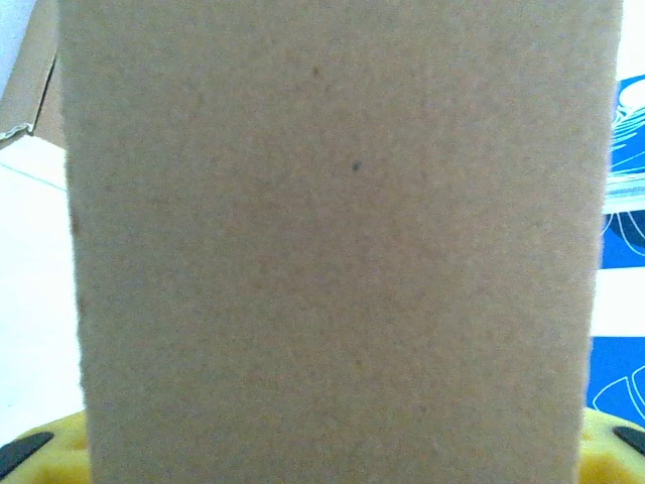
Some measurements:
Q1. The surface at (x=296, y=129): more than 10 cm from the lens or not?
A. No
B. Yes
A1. A. No

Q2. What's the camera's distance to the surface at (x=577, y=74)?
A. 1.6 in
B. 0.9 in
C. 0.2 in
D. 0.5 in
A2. A. 1.6 in

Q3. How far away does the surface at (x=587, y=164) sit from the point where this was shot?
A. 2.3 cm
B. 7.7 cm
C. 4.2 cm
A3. C. 4.2 cm

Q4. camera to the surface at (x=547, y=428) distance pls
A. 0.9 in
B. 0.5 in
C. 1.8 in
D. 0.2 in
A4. C. 1.8 in

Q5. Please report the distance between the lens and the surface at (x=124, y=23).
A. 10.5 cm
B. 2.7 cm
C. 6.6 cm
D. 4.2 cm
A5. D. 4.2 cm

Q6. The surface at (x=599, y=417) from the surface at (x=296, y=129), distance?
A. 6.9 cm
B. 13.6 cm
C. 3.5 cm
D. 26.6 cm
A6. A. 6.9 cm

